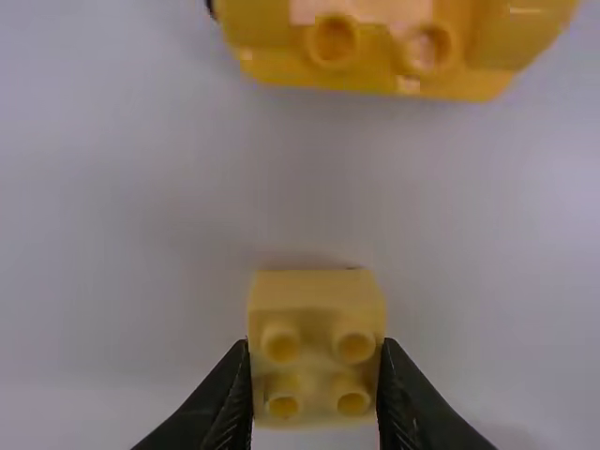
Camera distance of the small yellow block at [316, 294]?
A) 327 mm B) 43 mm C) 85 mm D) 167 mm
C)
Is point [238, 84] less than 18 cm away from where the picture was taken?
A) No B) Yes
B)
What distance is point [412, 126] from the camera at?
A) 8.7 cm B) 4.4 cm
A)
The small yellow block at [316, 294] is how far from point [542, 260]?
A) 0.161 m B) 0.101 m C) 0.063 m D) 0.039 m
C)
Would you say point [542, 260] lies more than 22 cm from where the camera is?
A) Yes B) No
B)
